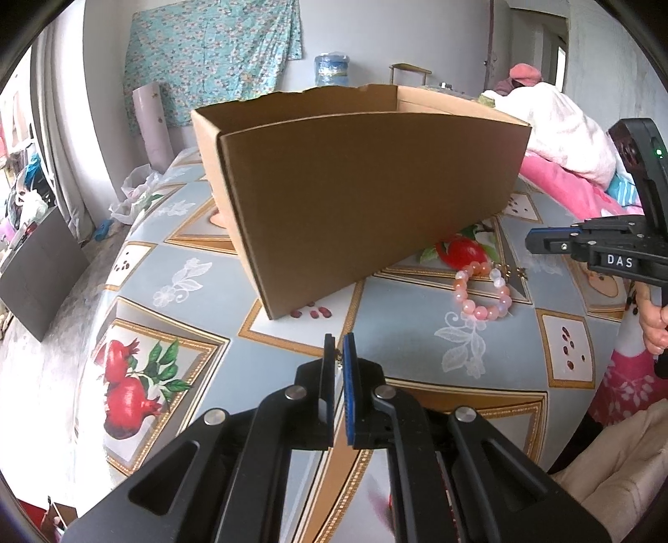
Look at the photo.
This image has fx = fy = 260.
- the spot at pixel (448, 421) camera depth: 6.7 cm
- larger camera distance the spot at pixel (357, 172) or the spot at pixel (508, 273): the spot at pixel (508, 273)
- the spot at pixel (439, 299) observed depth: 16.5 cm
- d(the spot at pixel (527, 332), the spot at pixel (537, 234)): 9.4 cm
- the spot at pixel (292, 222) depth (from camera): 11.5 cm
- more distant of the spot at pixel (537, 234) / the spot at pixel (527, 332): the spot at pixel (537, 234)
